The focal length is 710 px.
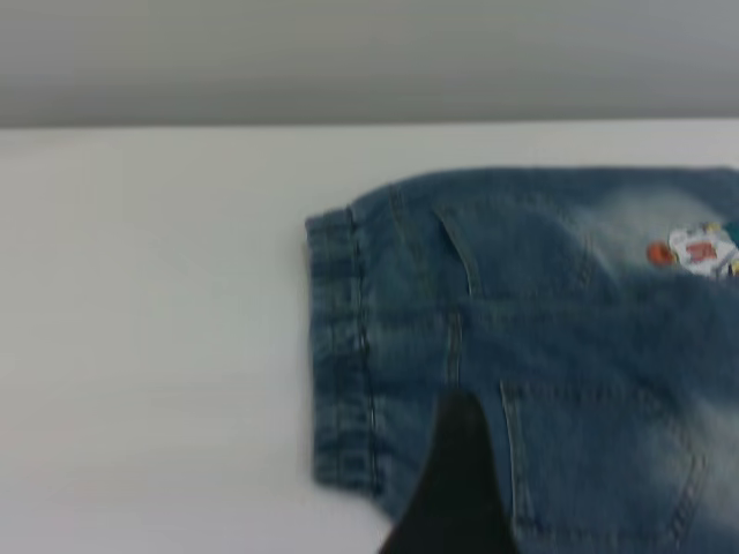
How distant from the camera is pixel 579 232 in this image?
2.134 ft

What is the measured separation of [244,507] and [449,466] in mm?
403

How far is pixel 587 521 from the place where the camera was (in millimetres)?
478

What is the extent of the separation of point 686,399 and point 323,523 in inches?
11.26

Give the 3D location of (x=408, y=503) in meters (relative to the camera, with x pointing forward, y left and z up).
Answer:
(0.477, -0.021, -0.147)

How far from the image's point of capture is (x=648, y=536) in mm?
475

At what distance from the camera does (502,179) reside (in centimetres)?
68.8

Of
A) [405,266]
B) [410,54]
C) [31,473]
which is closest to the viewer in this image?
[31,473]

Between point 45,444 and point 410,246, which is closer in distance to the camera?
point 45,444

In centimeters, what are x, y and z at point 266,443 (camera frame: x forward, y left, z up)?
(50.2, 7.9, -11.2)

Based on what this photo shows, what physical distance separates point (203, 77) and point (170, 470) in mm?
430

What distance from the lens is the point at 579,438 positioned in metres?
0.515

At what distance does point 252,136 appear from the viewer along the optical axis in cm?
72.8

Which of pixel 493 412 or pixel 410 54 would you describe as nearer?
pixel 493 412

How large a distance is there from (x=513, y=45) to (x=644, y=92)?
0.184 m

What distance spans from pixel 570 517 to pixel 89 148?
0.548 metres

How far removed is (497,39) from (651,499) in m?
0.493

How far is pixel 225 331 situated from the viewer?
0.564 metres

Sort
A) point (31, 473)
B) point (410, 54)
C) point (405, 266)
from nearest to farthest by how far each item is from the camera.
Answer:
point (31, 473) → point (405, 266) → point (410, 54)

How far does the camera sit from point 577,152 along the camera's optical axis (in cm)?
74.7

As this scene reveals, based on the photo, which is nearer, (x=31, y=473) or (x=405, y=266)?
(x=31, y=473)

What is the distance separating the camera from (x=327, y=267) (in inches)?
23.17

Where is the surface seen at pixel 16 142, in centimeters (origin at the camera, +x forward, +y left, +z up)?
(69.4, 35.0, 14.0)
